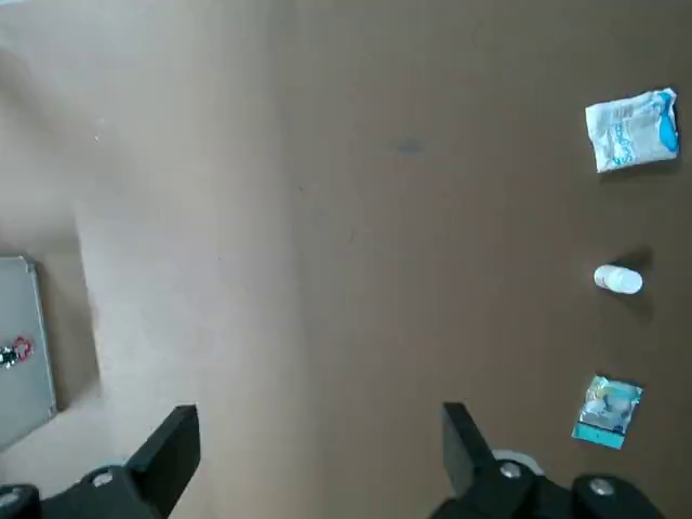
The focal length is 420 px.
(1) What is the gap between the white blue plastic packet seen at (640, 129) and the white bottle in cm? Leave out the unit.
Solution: 12.6
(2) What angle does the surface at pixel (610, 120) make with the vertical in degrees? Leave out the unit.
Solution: 82
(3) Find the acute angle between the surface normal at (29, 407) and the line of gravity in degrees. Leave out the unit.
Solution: 88
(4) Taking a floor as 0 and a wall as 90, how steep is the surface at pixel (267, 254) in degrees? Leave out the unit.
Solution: 0
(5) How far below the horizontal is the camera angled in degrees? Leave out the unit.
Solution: 83
